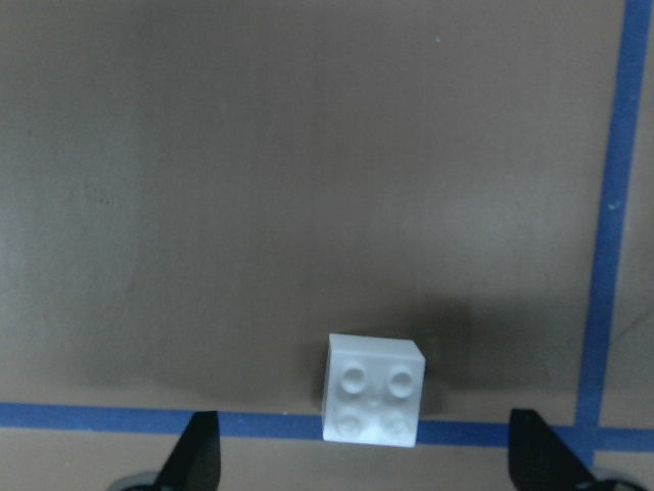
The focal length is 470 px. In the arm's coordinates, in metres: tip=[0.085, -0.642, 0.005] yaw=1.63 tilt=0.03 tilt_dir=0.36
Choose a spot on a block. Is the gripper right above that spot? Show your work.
Block: pixel (375, 373)
Where the gripper would land: (366, 417)
Offset right in the picture ≈ 0.002 m
Offset up in the picture ≈ 0.017 m
Picture right, in the arm's axes = (cos(yaw), sin(yaw)) = (cos(1.63), sin(1.63)) = (-0.059, 0.998)
Picture up, in the arm's axes = (-sin(yaw), cos(yaw)) = (-0.998, -0.059)
Move = offset right × picture right + offset up × picture up = 0.002 × (-0.059, 0.998) + 0.017 × (-0.998, -0.059) = (-0.017, 0.001) m
Goal = tip + move = (0.085, -0.642) + (-0.017, 0.001) = (0.068, -0.641) m
Length of the move = √((-0.017)² + 0.001²) = 0.017 m
Lined up (within 0.02 m)? 0.017 < 0.02, so yes
